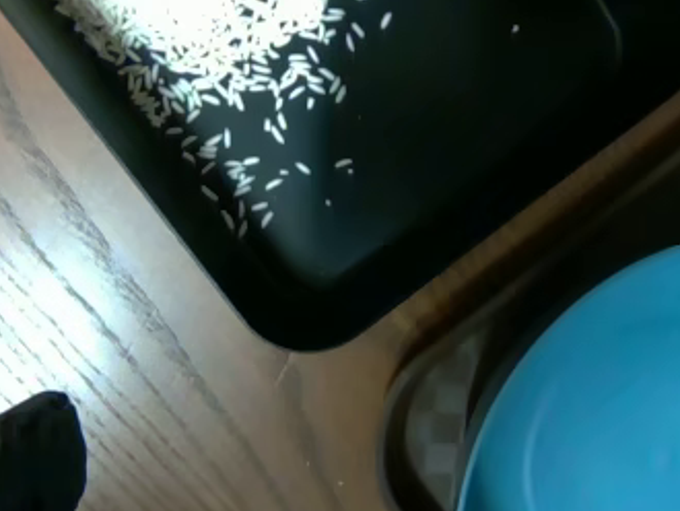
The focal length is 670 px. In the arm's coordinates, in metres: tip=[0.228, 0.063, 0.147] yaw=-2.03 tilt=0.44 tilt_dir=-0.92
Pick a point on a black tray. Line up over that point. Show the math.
Black tray: at (481, 108)
Where the gripper would land: (300, 251)
Error right in the picture ≈ 0.068 m
Error up in the picture ≈ 0.055 m
Picture right, in the arm's axes = (cos(yaw), sin(yaw)) = (cos(-2.03), sin(-2.03)) = (-0.443, -0.896)
Picture up, in the arm's axes = (-sin(yaw), cos(yaw)) = (0.896, -0.443)
Move = error right · picture right + error up · picture up = 0.068 · (-0.443, -0.896) + 0.055 · (0.896, -0.443) = (0.019, -0.085) m
Target = tip + move = (0.228, 0.063) + (0.019, -0.085) = (0.247, -0.022) m
Distance to move = √(0.019² + (-0.085)²) = 0.087 m
Lined up before moving (within 0.02 m)? 0.087 ≥ 0.02, so no
